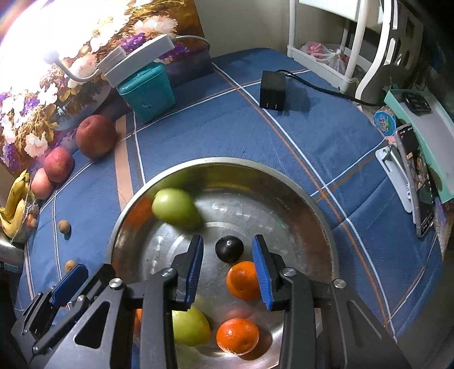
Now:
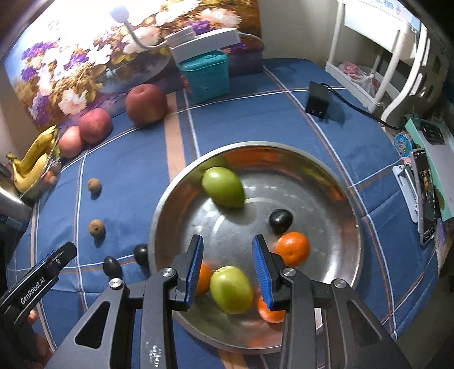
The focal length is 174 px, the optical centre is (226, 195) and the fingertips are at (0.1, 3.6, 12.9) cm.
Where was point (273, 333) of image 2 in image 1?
[247, 362]
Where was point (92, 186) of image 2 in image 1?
[62, 228]
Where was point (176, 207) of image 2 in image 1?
[130, 238]
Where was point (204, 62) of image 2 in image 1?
[139, 80]
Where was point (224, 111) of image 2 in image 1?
[171, 126]
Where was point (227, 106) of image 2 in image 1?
[175, 119]
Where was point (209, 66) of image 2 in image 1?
[145, 82]
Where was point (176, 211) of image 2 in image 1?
[129, 242]
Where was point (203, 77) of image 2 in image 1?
[142, 96]
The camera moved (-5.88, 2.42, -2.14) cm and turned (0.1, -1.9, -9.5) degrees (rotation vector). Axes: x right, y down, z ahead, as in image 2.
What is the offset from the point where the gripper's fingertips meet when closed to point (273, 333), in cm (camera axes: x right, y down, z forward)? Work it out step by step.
In image 1: (247, 362)
Lens distortion: too large to triangulate
Depth ≈ 13.5 cm
Right of the camera ≈ 5.0 cm
Down from the camera ≈ 14.5 cm
Offset = (right, down, depth) - fingertips = (5.0, 14.5, 13.5) - (0.1, 3.6, 12.9) = (4.9, 10.9, 0.6) cm
Between the fingers? no
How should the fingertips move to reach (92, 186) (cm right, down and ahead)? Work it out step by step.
In image 1: (62, 228)
Lens distortion: too large to triangulate
Depth ≈ 22.2 cm
Right of the camera ≈ -21.7 cm
Down from the camera ≈ -1.5 cm
Offset = (right, down, depth) - fingertips = (-21.7, -1.5, 22.2) - (0.1, 3.6, 12.9) = (-21.8, -5.1, 9.3) cm
Between the fingers? no
